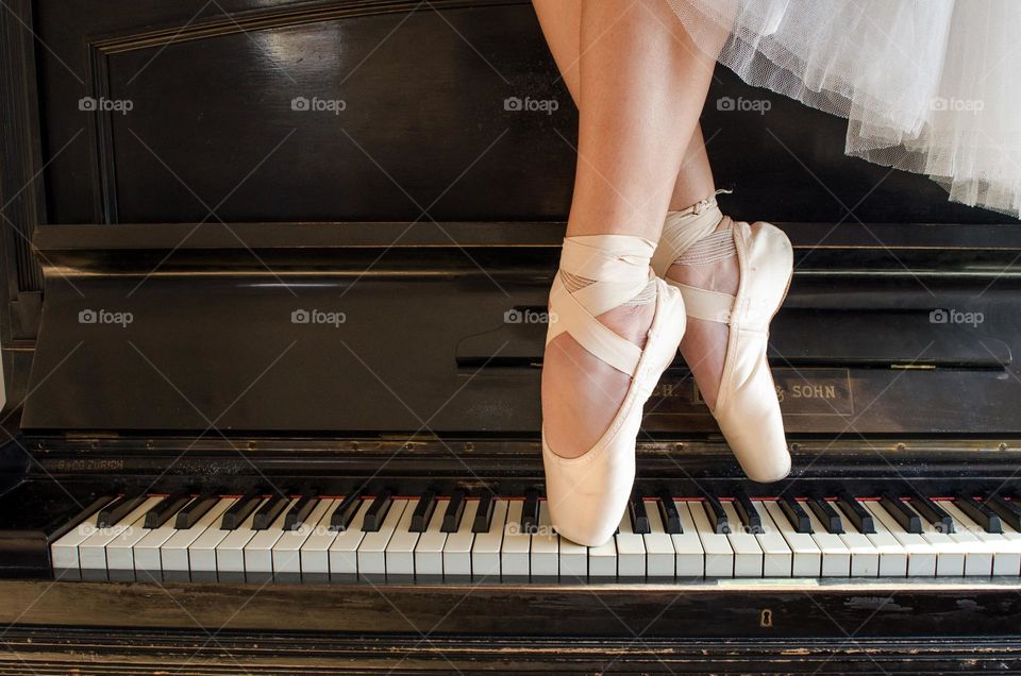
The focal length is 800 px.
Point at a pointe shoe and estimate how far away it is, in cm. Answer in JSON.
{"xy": [576, 314], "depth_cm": 63.2}
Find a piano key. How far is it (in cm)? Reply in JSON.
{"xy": [107, 536], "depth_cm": 71.0}
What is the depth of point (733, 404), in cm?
69.2
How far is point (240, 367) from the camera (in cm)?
83.5
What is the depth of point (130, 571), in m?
0.692
